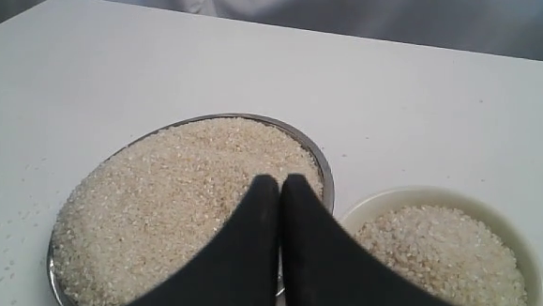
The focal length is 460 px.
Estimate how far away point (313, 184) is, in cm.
37.7
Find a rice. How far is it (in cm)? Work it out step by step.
Position in the image: (153, 205)
Endpoints: (54, 266), (287, 135)
Apparent size = sqrt((287 - 54)^2 + (266 - 135)^2) = 267 px
True size: about 21.6 cm
Depth = focal length * true size / apparent size = 460 * 21.6 / 267 = 37.2 cm
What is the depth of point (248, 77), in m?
0.602
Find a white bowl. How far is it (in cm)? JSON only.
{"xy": [397, 198], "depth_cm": 33.3}
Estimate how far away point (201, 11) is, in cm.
106.1
